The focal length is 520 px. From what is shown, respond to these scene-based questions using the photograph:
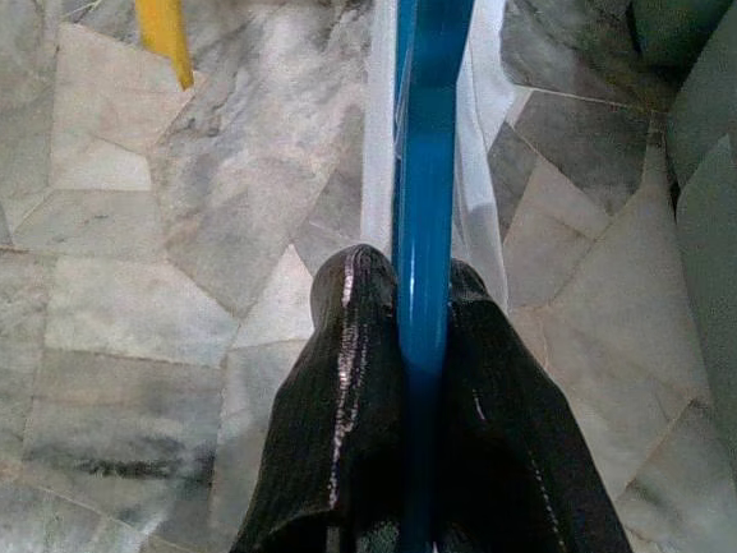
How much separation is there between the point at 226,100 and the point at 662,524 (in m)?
0.950

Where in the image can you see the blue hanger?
(428, 137)

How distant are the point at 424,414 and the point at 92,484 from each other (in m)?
0.775

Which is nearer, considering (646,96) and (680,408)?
(680,408)

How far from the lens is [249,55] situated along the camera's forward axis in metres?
0.976

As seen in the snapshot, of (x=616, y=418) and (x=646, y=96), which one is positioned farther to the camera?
(x=646, y=96)

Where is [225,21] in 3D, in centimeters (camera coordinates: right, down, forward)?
(-28.4, -50.7, 101.0)

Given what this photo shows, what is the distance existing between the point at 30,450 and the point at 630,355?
2.874 feet

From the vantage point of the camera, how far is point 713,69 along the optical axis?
0.771 meters

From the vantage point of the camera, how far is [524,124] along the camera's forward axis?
93.0cm

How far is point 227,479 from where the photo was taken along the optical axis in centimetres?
69.6

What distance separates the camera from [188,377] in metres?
0.746

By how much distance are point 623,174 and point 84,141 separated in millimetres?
945

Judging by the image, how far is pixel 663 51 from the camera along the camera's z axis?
0.902 metres

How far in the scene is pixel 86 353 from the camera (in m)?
0.755

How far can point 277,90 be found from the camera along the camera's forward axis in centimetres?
94.4

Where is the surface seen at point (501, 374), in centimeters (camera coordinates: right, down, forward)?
(1.6, 1.2, 6.1)

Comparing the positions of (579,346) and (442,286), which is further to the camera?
(579,346)
